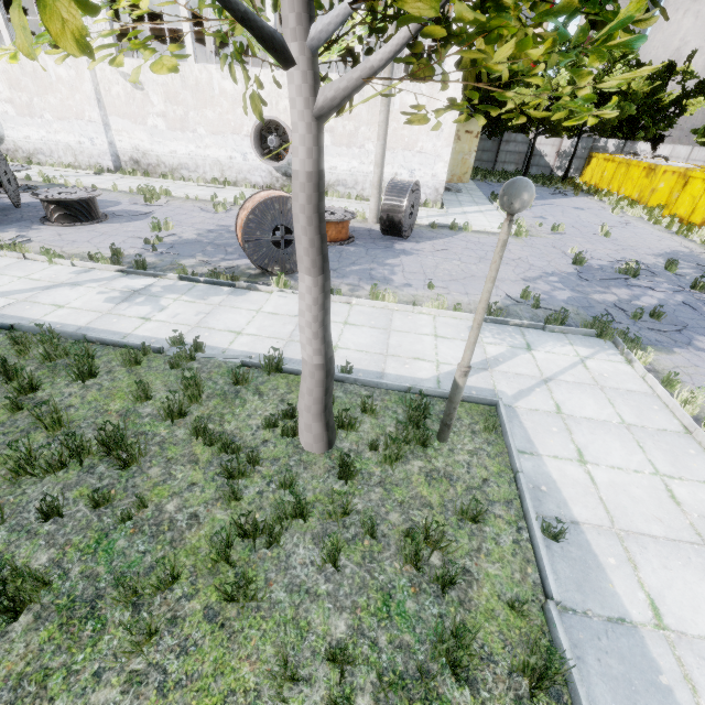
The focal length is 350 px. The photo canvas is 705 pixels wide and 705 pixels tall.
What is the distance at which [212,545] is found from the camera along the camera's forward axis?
3.52m

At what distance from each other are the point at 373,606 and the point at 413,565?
0.56m

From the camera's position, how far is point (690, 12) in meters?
73.9

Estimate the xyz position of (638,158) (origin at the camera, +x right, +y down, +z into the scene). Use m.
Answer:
(21.93, -14.92, 27.05)

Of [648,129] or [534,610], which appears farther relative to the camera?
[648,129]

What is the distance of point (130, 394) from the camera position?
18.0 feet

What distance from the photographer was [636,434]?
5.55 m

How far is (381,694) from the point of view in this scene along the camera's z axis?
2840 millimetres

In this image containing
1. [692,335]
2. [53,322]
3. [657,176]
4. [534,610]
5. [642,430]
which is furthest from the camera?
[657,176]

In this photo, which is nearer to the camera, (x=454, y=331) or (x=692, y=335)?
(x=454, y=331)

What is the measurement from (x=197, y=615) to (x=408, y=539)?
7.10ft

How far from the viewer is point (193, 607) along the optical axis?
10.6ft

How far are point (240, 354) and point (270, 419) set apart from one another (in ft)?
6.47

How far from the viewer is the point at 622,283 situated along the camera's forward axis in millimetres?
11289

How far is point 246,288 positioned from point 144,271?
2705 mm

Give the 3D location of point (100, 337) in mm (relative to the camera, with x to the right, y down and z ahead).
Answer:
(-4619, -273, 6469)

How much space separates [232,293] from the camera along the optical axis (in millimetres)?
8695

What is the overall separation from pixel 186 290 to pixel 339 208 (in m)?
7.09

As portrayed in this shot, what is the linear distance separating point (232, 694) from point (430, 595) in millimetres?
1862

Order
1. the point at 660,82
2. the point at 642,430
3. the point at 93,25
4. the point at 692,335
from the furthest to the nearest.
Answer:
the point at 660,82 → the point at 93,25 → the point at 692,335 → the point at 642,430

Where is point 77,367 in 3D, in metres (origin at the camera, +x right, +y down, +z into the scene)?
(-4.32, 0.23, 5.54)

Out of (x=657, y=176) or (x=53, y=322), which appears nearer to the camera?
(x=53, y=322)

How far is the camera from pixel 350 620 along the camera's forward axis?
10.6 ft
